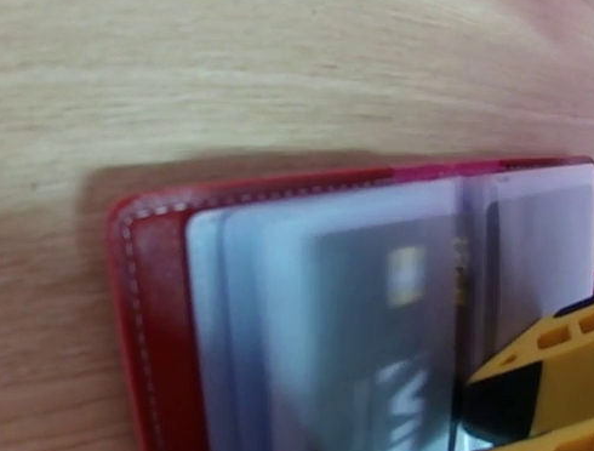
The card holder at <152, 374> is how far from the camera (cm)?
7.9 cm

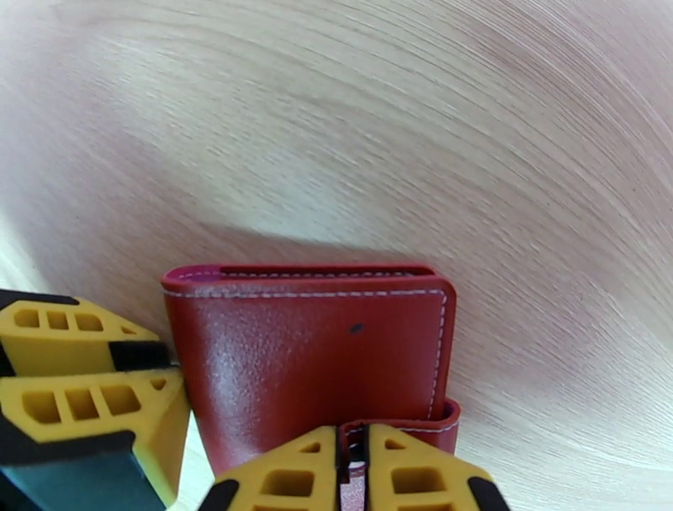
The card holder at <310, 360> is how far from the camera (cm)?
8.4 cm

